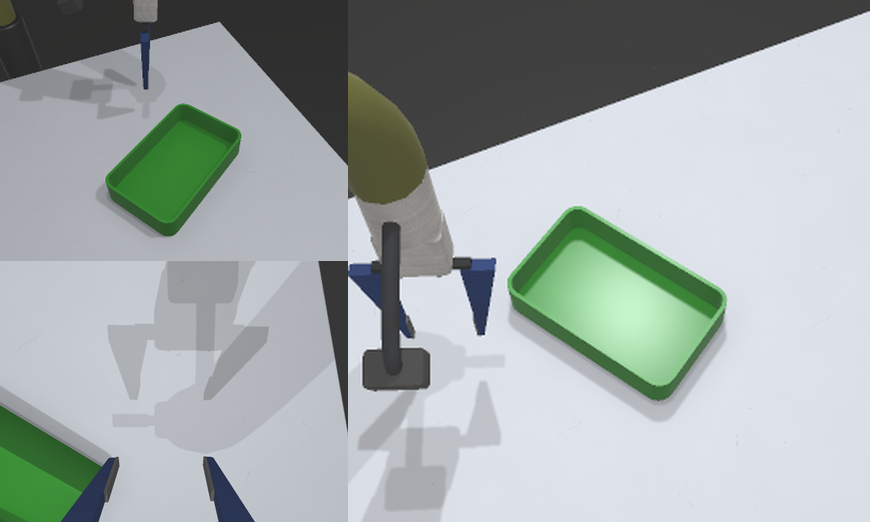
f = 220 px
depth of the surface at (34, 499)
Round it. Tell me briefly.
24 centimetres from the camera.
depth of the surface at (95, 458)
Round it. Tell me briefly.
23 centimetres from the camera.
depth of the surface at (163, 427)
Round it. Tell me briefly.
22 centimetres from the camera.
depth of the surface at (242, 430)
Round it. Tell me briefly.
22 centimetres from the camera.
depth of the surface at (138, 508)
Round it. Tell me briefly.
25 centimetres from the camera.
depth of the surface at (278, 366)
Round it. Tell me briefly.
20 centimetres from the camera.
